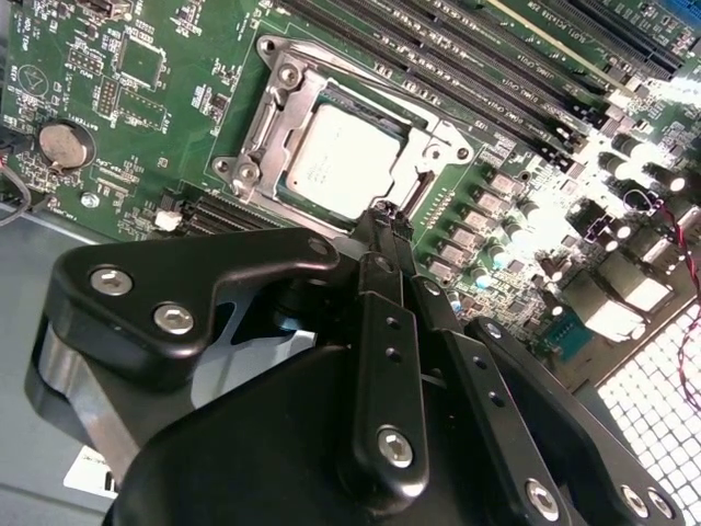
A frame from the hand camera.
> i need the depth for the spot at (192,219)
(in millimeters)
206 millimeters
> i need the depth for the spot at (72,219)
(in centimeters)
21.5 centimeters
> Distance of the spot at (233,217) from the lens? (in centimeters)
20.9 centimeters
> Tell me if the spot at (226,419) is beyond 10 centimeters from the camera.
no
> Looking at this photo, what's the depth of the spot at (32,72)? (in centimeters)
18.1 centimeters
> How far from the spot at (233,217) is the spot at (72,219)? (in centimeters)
8.3 centimeters
